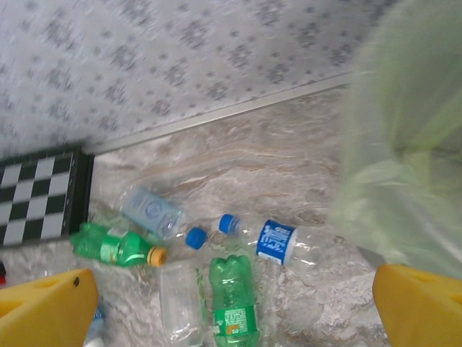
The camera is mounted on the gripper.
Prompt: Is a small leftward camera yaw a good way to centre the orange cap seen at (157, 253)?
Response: Yes.

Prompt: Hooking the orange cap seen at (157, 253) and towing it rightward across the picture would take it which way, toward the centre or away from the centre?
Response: Toward the centre.

